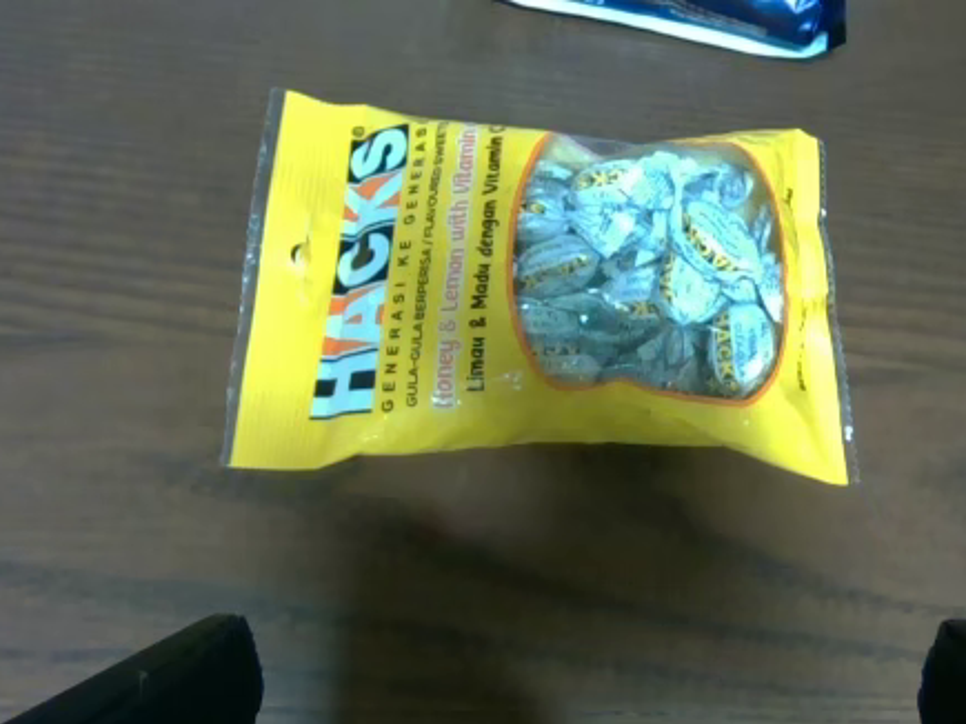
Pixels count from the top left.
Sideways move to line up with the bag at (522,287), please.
From here, 1.5 centimetres left.

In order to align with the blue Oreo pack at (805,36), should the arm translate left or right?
Confirmed: right.

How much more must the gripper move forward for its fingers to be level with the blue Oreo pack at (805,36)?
Approx. 22.2 centimetres.

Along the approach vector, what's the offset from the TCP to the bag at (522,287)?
10.9 centimetres along the approach axis.

